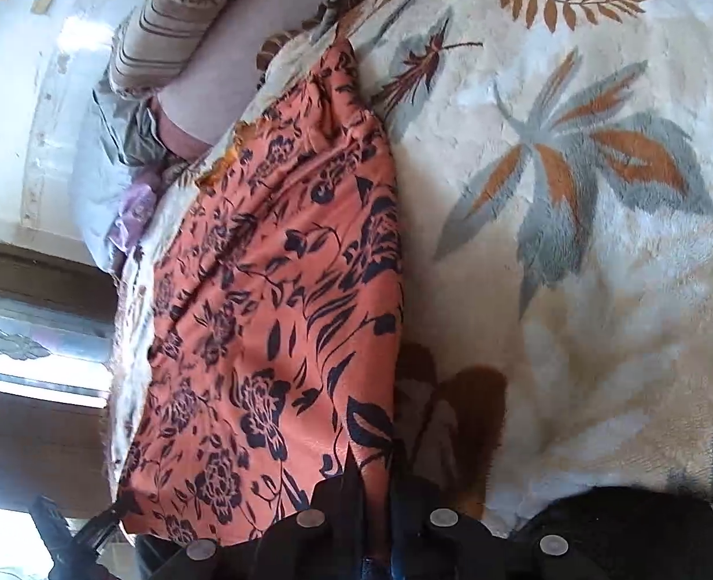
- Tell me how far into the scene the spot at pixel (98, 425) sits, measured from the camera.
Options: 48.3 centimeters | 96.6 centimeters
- 96.6 centimeters
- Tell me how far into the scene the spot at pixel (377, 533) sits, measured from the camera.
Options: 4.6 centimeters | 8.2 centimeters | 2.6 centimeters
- 8.2 centimeters
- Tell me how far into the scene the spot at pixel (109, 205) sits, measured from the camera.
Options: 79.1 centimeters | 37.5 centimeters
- 79.1 centimeters
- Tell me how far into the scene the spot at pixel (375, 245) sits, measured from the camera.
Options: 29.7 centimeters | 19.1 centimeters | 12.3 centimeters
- 19.1 centimeters
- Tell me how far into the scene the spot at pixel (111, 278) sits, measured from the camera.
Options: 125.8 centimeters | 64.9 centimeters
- 125.8 centimeters
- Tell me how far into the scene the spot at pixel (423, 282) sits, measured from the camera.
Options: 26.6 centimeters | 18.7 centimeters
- 18.7 centimeters
